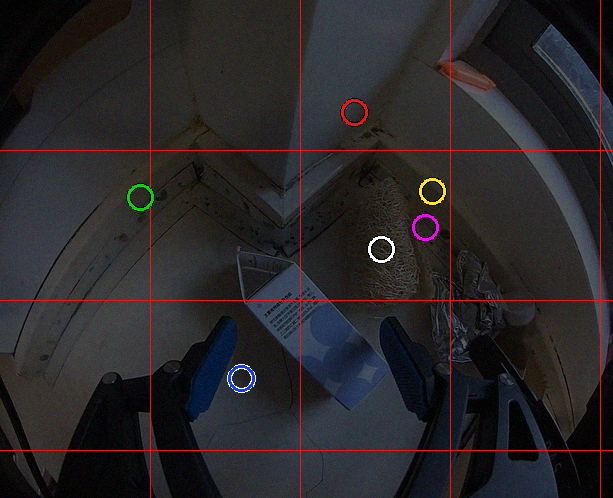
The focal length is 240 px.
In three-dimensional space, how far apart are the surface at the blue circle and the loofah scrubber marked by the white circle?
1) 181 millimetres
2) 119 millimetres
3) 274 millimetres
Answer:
2) 119 millimetres
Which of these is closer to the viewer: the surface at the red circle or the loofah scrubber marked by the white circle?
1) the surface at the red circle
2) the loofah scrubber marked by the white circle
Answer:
1) the surface at the red circle
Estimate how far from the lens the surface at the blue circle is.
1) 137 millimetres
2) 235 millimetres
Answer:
1) 137 millimetres
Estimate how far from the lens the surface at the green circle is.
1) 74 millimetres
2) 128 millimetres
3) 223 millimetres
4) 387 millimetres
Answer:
2) 128 millimetres
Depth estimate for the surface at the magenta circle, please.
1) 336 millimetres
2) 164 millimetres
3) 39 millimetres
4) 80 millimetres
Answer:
2) 164 millimetres
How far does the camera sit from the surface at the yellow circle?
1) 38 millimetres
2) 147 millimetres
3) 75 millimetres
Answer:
2) 147 millimetres
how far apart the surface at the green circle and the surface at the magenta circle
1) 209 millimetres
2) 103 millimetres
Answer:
1) 209 millimetres
